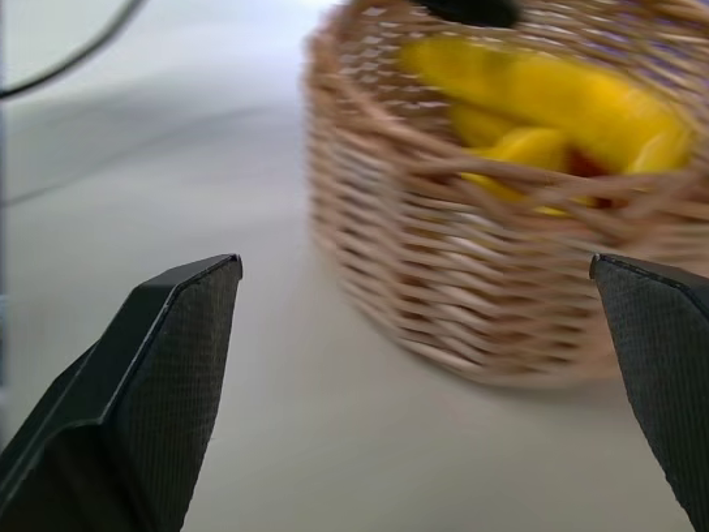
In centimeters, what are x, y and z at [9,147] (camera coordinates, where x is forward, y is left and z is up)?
(30.9, 20.6, 7.1)

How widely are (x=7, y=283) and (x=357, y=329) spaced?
0.17 meters

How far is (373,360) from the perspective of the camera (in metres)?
0.21

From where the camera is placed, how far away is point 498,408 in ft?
0.62

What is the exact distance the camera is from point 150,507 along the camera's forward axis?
0.06 m

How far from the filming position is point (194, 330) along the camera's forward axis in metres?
0.08

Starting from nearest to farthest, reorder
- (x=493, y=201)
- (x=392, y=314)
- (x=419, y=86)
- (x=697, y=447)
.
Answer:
(x=697, y=447), (x=493, y=201), (x=392, y=314), (x=419, y=86)

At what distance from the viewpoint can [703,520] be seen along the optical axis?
0.07 m

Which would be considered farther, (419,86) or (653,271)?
(419,86)

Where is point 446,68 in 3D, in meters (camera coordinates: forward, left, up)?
(0.257, -0.047, 0.101)

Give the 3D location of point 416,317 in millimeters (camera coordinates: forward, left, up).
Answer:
(190, -23, -19)

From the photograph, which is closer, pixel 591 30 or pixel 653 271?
pixel 653 271

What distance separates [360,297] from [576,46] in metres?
0.19

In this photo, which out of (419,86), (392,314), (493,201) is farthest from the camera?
(419,86)

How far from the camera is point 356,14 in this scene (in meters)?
0.24

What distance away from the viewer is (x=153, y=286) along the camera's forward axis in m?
0.08

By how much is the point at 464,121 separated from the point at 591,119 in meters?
0.06

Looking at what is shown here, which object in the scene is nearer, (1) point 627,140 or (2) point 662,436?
(2) point 662,436

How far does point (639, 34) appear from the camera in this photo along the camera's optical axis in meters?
0.25

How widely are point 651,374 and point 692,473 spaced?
0.02m

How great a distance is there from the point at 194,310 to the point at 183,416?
0.050 feet

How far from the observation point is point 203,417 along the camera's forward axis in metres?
0.08

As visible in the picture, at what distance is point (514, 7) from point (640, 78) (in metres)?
0.09
